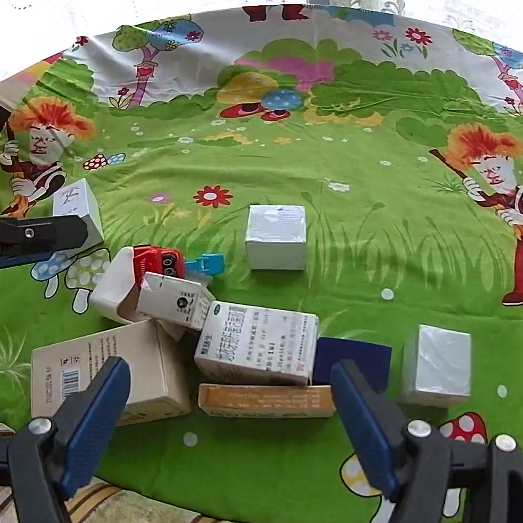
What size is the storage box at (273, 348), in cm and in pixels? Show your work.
Physical span ~ 6.8 cm
Edge pixels: (199, 338), (315, 354)
Span in the image = sqrt((315 - 199)**2 + (354 - 338)**2) = 117 px
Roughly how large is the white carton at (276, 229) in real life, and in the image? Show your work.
Physical span ~ 5.0 cm
Edge pixels: (276, 205), (276, 269)
Span in the image = 269 - 205 = 64 px
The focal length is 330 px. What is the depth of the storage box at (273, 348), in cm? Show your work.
Depth = focal length * physical span / span in the image = 330 * 6.8 / 117 = 19.2 cm
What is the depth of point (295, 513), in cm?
15.6
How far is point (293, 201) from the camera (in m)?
0.302
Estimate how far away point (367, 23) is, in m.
0.368
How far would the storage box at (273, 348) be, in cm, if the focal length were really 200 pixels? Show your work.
Depth = focal length * physical span / span in the image = 200 * 6.8 / 117 = 11.6 cm
